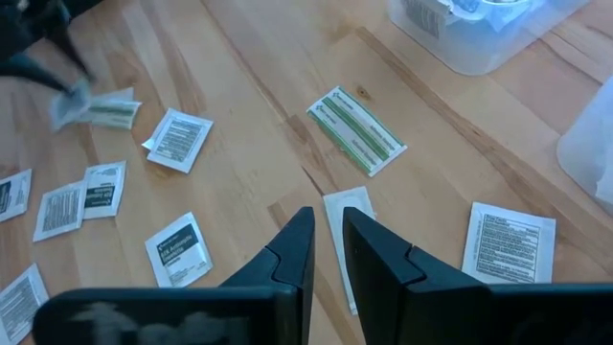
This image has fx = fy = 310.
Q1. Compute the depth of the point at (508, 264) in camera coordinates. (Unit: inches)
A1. ~8.1 inches

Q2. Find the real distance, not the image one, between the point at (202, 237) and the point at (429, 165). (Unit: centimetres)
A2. ~19.5 centimetres

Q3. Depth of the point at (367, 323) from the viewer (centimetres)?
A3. ~8.4 centimetres

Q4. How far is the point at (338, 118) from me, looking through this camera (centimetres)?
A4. ~27.8 centimetres

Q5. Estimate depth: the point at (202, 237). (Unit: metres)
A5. ~0.263 metres

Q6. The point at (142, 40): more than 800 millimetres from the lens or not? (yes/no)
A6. No

